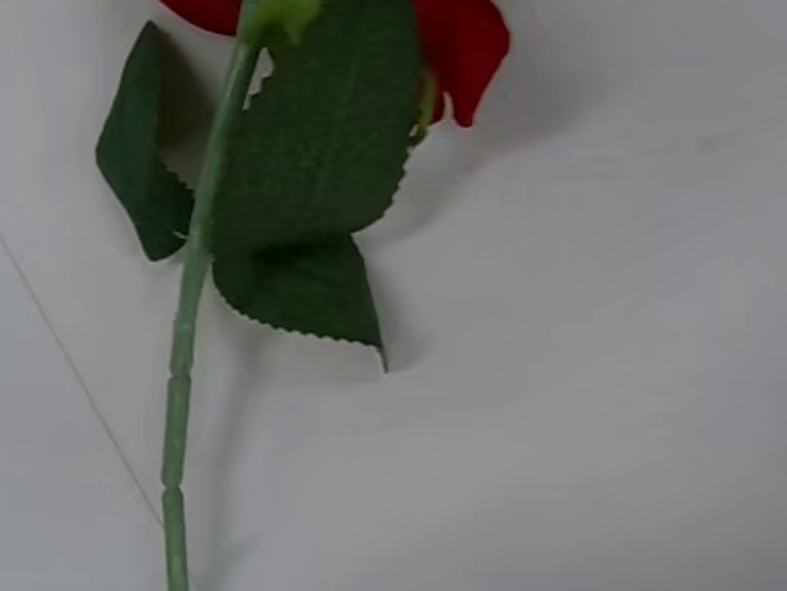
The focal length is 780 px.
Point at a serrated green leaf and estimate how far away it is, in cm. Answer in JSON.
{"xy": [128, 158], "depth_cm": 17.5}
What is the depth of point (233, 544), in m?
0.20
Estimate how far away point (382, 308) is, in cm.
18.3
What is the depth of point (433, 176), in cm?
17.7
